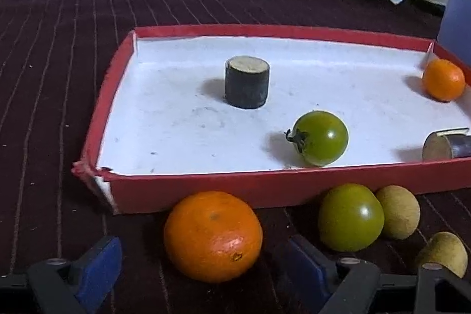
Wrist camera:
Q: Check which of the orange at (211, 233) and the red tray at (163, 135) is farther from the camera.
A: red tray
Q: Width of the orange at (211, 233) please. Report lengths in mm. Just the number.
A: 43
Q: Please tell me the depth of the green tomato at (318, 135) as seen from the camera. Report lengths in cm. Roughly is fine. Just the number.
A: 21
